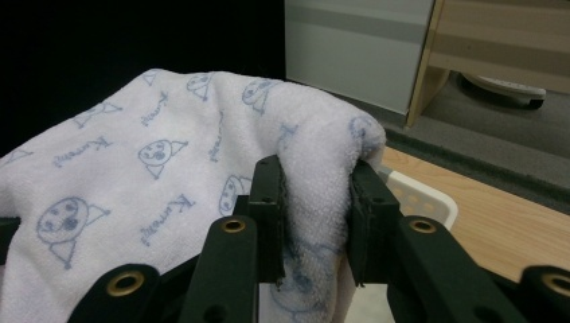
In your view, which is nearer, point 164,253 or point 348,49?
point 164,253

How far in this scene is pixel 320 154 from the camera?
0.307ft

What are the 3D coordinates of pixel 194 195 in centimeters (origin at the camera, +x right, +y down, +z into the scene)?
(-3.7, 1.4, 12.0)

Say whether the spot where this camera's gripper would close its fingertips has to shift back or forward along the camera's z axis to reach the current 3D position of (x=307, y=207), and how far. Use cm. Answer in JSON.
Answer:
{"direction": "back", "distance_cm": 2.3}

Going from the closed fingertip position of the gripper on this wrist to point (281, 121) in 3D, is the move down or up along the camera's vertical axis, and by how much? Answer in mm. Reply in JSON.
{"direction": "up", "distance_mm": 22}

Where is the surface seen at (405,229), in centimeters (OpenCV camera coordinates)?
(2.9, 1.6, 6.9)

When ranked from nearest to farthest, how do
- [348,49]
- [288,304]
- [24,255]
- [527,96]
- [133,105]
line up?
[288,304] → [24,255] → [133,105] → [348,49] → [527,96]

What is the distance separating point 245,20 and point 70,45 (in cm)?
63.0

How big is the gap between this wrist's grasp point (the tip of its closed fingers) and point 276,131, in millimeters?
23

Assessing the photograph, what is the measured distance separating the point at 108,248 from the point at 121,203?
0.84 inches

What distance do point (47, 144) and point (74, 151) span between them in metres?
0.023

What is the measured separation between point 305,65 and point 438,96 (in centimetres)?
75.6

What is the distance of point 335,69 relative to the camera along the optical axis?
1.415m

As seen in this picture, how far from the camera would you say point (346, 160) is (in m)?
0.093

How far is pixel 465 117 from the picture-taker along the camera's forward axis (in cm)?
142.7

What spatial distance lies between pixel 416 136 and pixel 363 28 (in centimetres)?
53.8

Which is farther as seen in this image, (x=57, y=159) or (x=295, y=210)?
(x=57, y=159)

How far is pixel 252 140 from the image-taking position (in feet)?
0.415

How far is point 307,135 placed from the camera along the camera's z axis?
0.324 ft

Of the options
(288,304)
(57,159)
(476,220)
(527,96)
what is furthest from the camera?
(527,96)

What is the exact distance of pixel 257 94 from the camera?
0.141 metres

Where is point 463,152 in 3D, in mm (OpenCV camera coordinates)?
(767, -36, 1247)

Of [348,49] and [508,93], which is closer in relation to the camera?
[348,49]

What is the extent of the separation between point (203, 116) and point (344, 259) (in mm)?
107

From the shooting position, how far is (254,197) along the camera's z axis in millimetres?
79

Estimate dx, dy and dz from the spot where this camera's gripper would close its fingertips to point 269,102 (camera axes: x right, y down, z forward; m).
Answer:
(-0.015, -0.032, 0.018)

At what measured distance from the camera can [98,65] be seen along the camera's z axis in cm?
84.1
